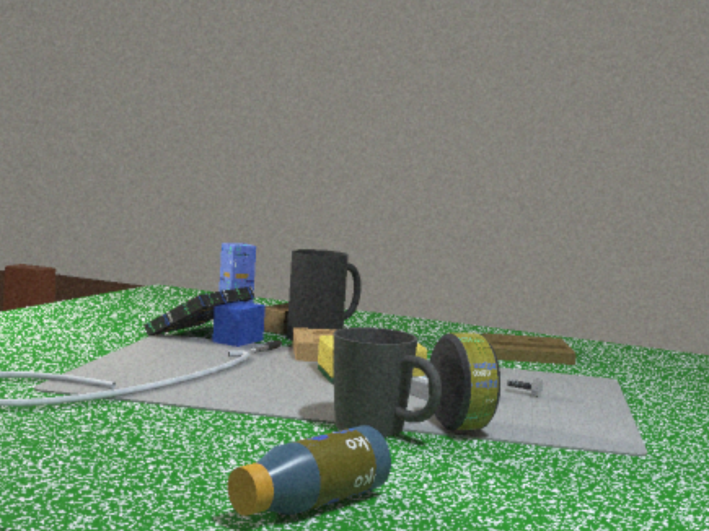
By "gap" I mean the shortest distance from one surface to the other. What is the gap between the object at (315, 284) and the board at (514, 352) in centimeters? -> 17.0
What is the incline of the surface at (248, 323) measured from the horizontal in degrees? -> 90
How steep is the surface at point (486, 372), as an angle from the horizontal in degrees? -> 65
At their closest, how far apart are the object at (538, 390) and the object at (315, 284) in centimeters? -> 27.5
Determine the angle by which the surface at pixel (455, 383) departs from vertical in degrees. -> 0
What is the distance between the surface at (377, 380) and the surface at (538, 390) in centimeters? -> 24.2
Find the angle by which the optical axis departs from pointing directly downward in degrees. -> 83
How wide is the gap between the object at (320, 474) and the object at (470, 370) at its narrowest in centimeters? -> 13.7
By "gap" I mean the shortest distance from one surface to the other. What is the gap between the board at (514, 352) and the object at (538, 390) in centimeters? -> 16.2
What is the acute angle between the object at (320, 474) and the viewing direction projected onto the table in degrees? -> 45
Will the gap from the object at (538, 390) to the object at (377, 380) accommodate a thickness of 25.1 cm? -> No.
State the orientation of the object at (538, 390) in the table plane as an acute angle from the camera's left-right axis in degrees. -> 30
